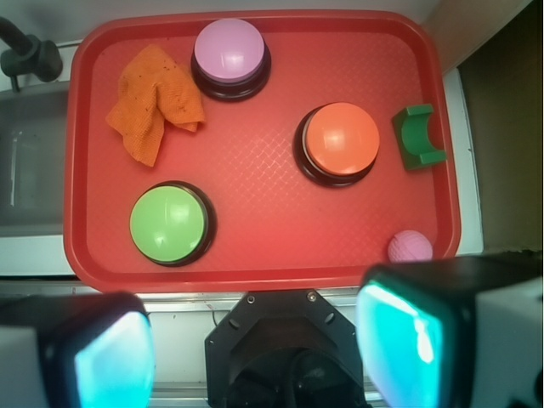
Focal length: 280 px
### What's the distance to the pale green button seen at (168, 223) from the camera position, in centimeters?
Depth: 25.0 cm.

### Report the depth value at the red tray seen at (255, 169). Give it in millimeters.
Roughly 302 mm.

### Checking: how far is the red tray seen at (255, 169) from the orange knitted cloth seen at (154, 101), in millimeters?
~123 mm

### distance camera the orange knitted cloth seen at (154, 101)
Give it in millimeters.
Close to 275 mm.

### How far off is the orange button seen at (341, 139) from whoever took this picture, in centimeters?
27.1 cm from the camera.

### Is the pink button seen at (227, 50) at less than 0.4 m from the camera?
Yes.

